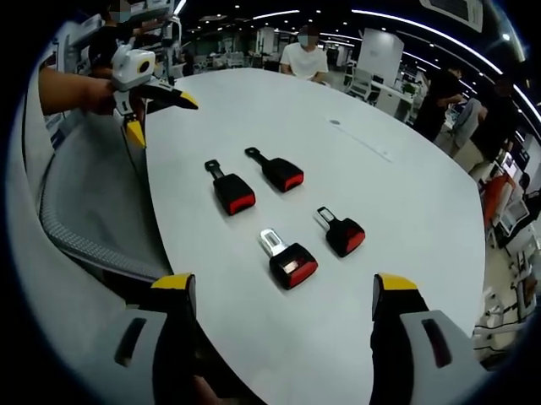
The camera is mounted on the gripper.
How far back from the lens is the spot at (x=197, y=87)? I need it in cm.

88.6 centimetres from the camera.

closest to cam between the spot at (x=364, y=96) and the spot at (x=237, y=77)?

I'd say the spot at (x=237, y=77).

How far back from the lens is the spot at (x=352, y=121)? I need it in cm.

That's 66.9 centimetres.

